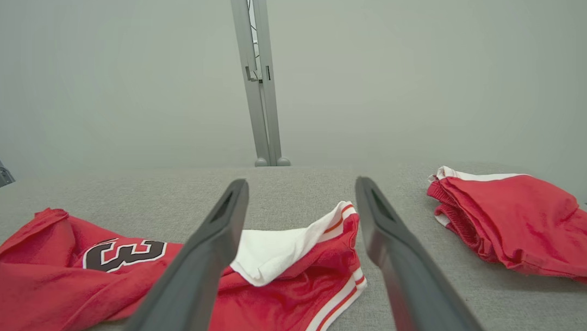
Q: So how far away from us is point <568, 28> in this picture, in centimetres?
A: 56.6 centimetres
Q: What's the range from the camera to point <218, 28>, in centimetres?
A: 64.7 centimetres
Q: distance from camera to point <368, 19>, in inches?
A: 23.9 inches
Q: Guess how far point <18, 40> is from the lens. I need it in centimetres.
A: 70.5 centimetres
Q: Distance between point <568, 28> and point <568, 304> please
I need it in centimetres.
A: 65.8 centimetres
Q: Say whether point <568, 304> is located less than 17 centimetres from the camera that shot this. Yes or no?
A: no
